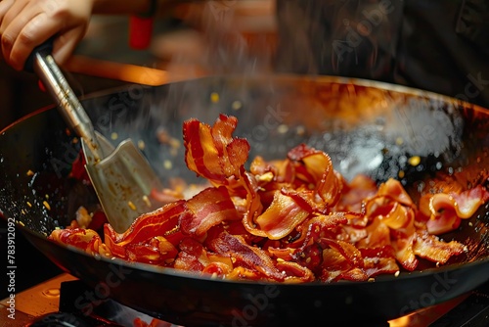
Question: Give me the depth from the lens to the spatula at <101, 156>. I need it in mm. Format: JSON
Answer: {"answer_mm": 760}

